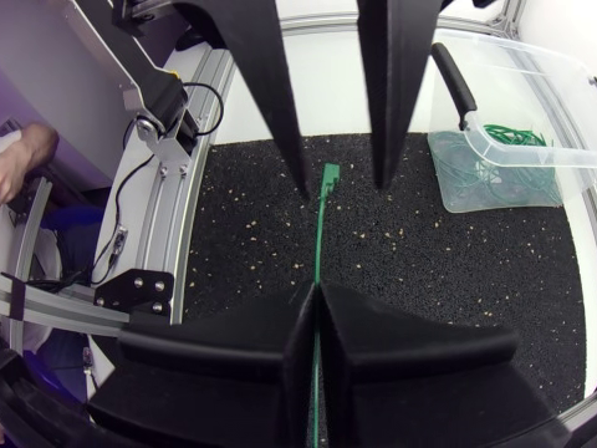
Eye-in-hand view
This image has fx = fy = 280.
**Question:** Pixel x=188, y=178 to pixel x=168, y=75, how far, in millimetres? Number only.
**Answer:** 158

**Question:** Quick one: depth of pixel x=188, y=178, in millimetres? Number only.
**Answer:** 404

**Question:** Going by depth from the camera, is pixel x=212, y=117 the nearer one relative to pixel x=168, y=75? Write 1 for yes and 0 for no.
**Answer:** 0

